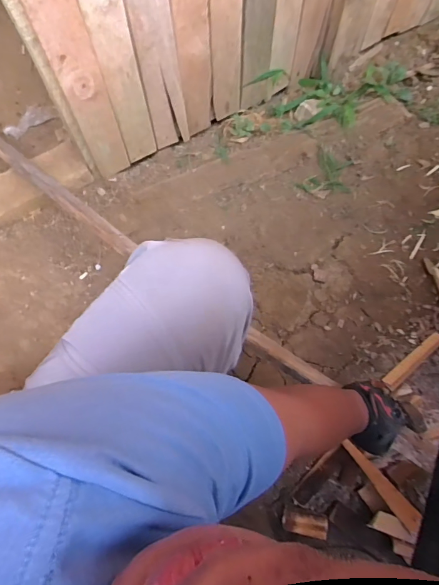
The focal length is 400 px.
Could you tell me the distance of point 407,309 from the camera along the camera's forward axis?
3.128ft

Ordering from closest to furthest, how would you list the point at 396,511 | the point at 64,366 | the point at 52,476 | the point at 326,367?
the point at 52,476 → the point at 64,366 → the point at 396,511 → the point at 326,367

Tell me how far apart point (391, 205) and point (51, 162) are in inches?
36.11

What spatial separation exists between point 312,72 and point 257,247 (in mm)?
610

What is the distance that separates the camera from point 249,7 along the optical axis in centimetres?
90.4

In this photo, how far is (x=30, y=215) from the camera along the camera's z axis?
107.7 centimetres

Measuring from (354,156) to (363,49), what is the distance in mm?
418

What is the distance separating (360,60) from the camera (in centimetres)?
127.9

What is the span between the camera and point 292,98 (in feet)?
3.982

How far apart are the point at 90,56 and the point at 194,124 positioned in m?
0.382

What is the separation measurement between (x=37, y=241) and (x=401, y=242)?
958 millimetres

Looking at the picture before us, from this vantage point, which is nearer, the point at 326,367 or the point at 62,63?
the point at 62,63

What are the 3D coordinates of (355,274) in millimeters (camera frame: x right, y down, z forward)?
(337, -44, 982)

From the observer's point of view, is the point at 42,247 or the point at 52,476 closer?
the point at 52,476

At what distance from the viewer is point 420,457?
24.10 inches

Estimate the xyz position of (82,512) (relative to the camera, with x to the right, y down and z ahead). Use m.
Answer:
(-0.045, 0.072, 0.130)

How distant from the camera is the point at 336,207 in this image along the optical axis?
1.078m

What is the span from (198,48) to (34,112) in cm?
61.6

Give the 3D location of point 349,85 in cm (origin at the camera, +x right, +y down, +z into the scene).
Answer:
(40.9, -65.3, 124.9)

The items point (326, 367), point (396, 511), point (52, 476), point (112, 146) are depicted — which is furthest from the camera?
point (112, 146)

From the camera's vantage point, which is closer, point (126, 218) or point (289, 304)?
point (289, 304)

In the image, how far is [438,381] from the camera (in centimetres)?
88.5

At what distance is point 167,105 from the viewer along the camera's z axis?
1019 mm
